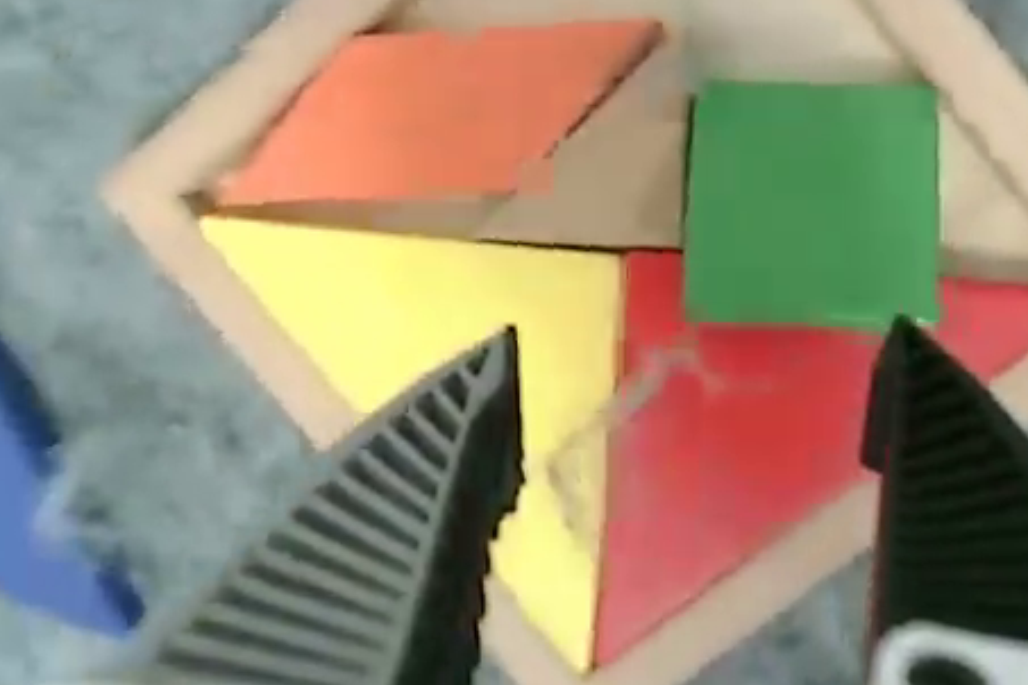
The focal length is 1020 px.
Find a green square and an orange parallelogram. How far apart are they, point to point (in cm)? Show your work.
Green square: at (813, 205), depth: about 15.0 cm
Orange parallelogram: at (434, 114), depth: about 16.0 cm
Gap across the image: about 5.9 cm
Depth gap = 16.0 - 15.0 = 1.0 cm
Distance = sqrt(gap across the image^2 + depth gap^2) = sqrt(5.9^2 + 1.0^2) = 6.0 cm
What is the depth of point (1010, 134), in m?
0.149
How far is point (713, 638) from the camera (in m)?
0.163
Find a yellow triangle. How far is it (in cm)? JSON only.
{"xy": [377, 296], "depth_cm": 16.3}
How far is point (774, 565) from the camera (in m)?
0.160
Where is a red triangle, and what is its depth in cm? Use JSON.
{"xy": [752, 425], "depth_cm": 15.8}
